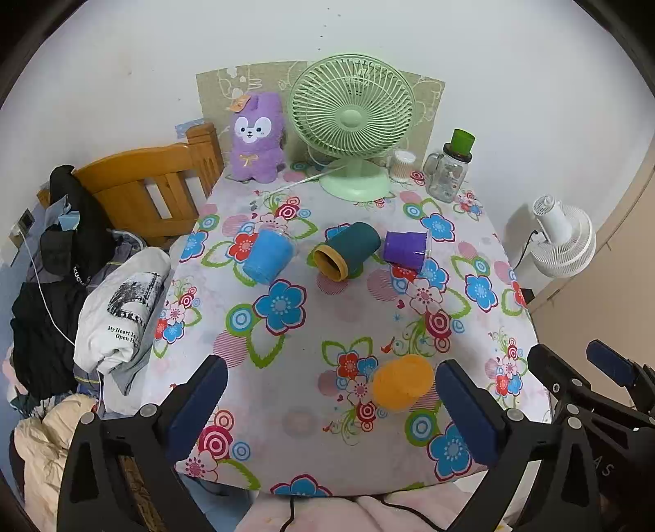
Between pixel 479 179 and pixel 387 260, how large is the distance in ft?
1.76

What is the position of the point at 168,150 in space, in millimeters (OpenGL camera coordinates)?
(-450, 375, -518)

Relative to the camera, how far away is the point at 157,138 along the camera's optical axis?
519 mm

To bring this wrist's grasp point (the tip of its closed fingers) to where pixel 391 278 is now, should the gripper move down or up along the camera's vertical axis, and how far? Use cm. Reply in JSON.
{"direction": "up", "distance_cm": 4.7}

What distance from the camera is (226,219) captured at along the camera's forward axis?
508 millimetres

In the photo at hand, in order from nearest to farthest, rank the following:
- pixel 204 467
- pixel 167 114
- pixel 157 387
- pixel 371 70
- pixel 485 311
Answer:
1. pixel 204 467
2. pixel 371 70
3. pixel 157 387
4. pixel 485 311
5. pixel 167 114

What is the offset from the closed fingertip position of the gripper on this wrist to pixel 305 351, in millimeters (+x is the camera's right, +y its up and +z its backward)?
(-36, -65, -236)

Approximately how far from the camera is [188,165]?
1.885 ft

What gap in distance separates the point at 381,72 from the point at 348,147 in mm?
159

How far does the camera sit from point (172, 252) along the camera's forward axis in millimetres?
681

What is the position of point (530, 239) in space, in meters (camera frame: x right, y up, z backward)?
(0.699, 0.159, -0.660)

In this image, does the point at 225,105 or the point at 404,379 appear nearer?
the point at 404,379

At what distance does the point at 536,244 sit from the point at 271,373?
916 millimetres

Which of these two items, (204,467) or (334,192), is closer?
(204,467)

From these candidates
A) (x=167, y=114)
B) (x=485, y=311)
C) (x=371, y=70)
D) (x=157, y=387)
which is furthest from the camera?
(x=167, y=114)

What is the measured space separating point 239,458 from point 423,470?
260mm

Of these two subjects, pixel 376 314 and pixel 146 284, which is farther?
pixel 146 284

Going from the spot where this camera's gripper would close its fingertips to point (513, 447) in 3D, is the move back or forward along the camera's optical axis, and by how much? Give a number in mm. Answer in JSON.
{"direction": "back", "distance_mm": 84}

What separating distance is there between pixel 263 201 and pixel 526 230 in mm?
1044

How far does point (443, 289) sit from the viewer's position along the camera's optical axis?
0.44 m

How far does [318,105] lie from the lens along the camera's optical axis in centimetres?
33.7

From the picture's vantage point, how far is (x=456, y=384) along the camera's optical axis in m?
0.09

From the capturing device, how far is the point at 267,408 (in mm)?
316

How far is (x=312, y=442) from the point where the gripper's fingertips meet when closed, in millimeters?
244

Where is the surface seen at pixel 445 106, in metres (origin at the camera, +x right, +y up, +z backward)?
(0.302, 0.465, -0.481)

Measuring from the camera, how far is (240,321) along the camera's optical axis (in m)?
0.39

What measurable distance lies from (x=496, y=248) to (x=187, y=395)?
647mm
